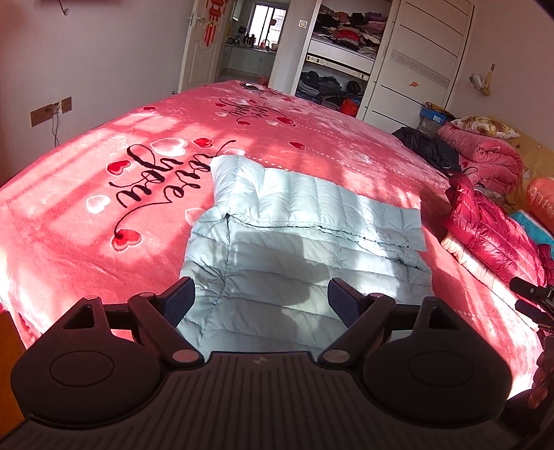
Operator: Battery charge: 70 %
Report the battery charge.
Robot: 70 %
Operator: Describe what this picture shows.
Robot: A pale blue garment lies on a bed with a red, heart-patterned cover, with black gripper jaws in the foreground and shelves of clothes in the background.
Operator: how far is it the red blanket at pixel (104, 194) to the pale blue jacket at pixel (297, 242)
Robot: 0.331m
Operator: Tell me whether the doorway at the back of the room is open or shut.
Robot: Open
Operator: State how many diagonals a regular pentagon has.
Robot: A regular pentagon has five diagonals.
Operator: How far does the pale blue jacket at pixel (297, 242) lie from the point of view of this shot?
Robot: 0.371m
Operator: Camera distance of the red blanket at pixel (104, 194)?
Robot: 0.382m
